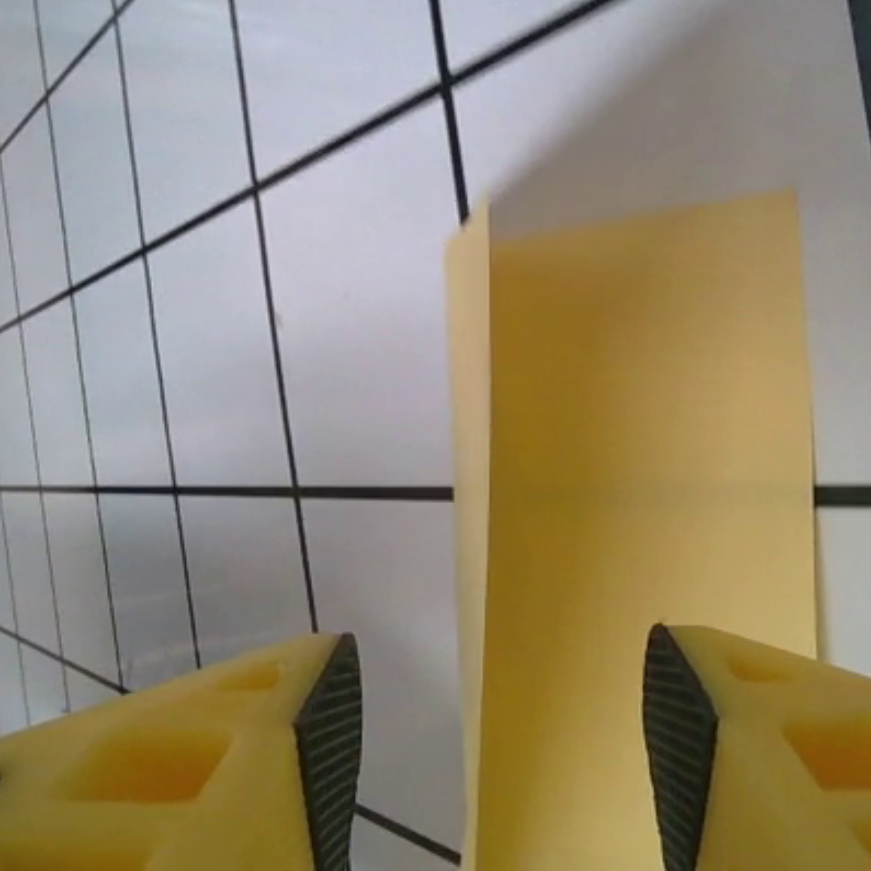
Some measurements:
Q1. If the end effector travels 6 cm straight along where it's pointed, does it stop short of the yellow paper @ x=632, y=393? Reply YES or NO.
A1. YES.

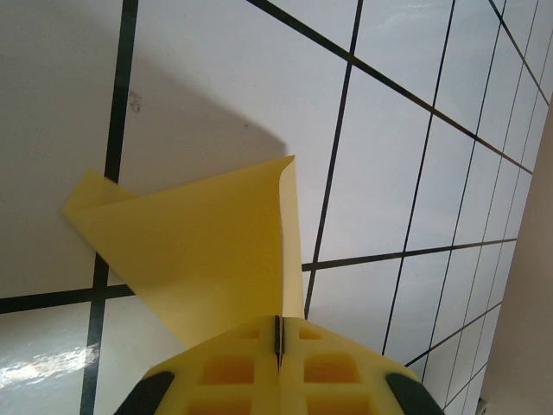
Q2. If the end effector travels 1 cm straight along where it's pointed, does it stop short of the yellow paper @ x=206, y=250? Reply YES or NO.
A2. YES.

